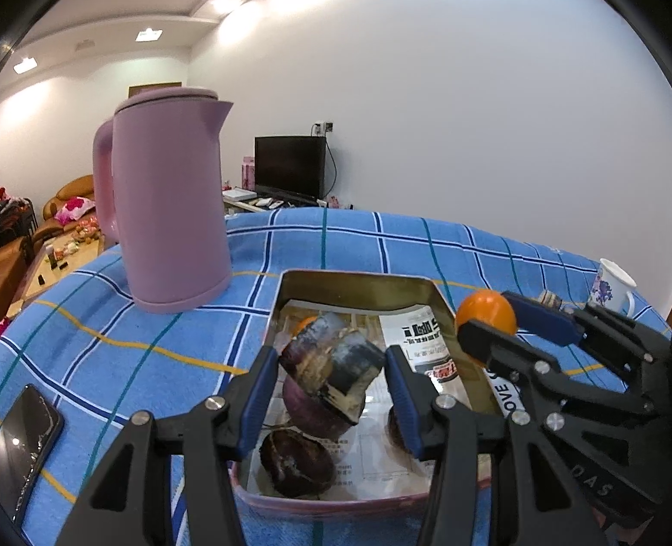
which nearer the spot at pixel (443, 483) or the spot at pixel (499, 173) = spot at pixel (443, 483)
less depth (the spot at pixel (364, 442) vs the spot at pixel (213, 306)) = spot at pixel (364, 442)
estimated 3D distance, the spot at pixel (250, 179) to the spot at pixel (455, 309) (centimetres) = 229
depth reading for the spot at pixel (455, 309) (centimetres) = 29
the spot at pixel (327, 433) camera distance (centimetres) = 13
the spot at pixel (250, 179) distance to camera (centimetres) = 219
spatial distance the spot at pixel (364, 442) to the spot at pixel (443, 483) (centimetres) = 12
